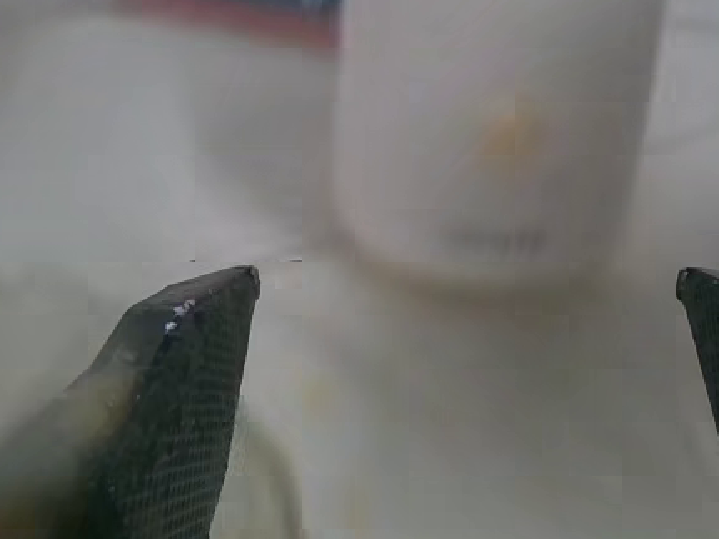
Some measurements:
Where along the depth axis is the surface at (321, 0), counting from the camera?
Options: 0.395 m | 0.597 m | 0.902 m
0.395 m
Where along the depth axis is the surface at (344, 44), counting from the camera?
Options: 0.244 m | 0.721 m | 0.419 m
0.244 m
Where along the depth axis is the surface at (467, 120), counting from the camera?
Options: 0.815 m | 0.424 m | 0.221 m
0.221 m
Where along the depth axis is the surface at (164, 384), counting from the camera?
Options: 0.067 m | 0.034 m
0.067 m
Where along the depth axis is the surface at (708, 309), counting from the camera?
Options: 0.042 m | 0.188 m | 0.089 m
0.089 m
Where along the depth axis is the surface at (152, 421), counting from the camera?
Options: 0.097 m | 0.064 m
0.064 m
